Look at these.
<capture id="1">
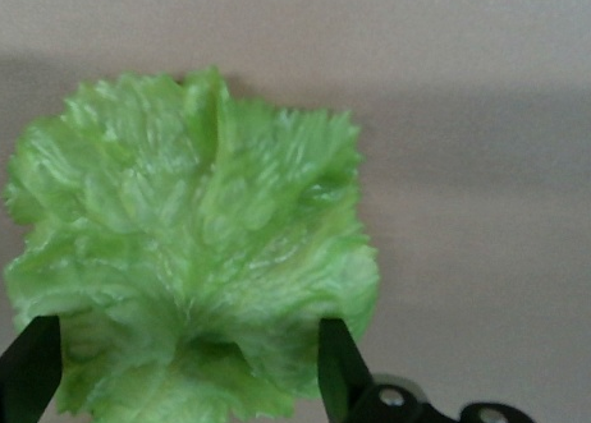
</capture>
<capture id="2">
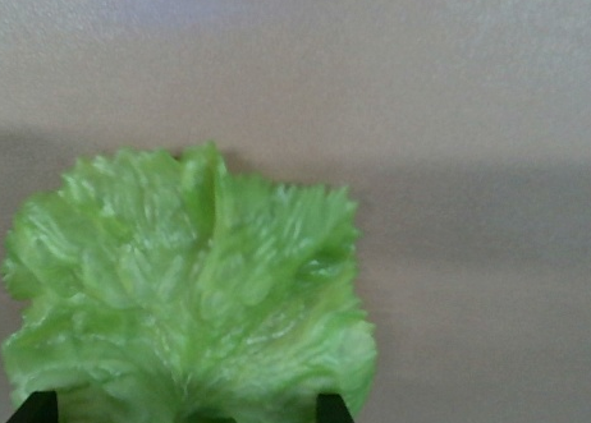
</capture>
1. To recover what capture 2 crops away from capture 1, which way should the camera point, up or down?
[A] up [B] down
[B]
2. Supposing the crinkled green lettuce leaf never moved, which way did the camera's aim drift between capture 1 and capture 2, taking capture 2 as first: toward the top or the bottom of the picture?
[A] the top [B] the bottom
[B]
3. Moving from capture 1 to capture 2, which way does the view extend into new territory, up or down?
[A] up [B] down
[A]
